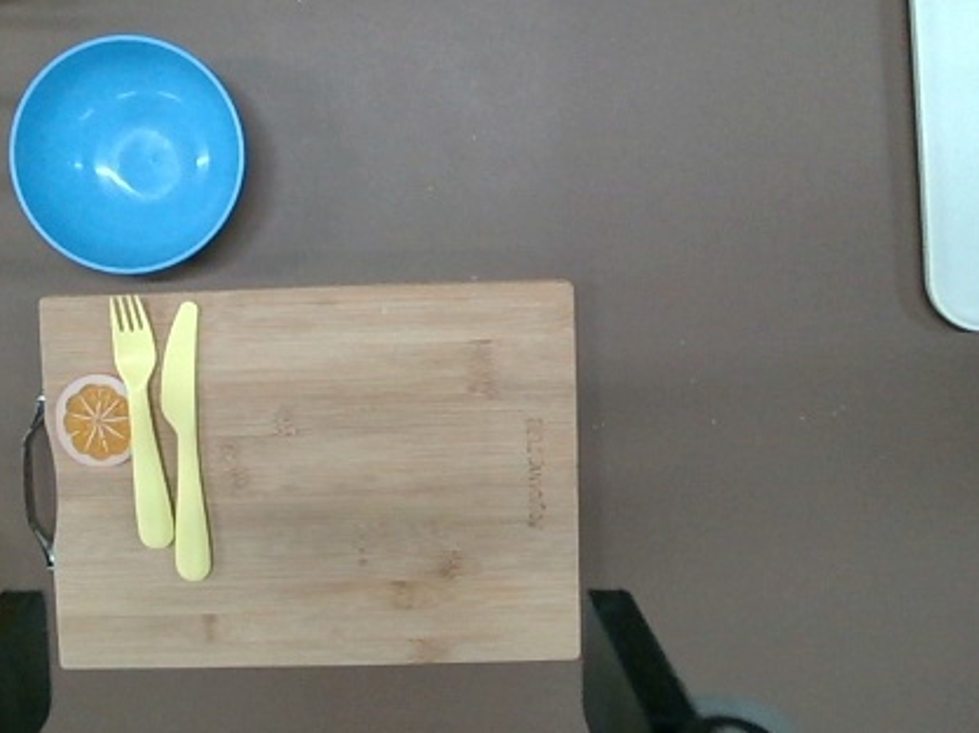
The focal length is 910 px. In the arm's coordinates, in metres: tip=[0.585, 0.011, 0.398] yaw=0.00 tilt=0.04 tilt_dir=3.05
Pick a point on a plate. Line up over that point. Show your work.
Plate: pixel (125, 141)
Where the gripper would land: (382, 315)
Error right in the image ≈ -0.154 m
Error up in the image ≈ 0.108 m
Image right, in the arm's axes = (cos(yaw), sin(yaw)) = (cos(0.00), sin(0.00)) = (1.000, 0.000)
Image up, in the arm's axes = (-sin(yaw), cos(yaw)) = (0.000, 1.000)
Move = error right × image right + error up × image up = -0.154 × (1.000, 0.000) + 0.108 × (0.000, 1.000) = (-0.154, 0.108) m
Goal = tip + move = (0.585, 0.011) + (-0.154, 0.108) = (0.431, 0.119) m
Length of the move = √((-0.154)² + 0.108²) = 0.188 m
Lined up to begin with (within 0.02 m)? 0.188 ≥ 0.02, so no
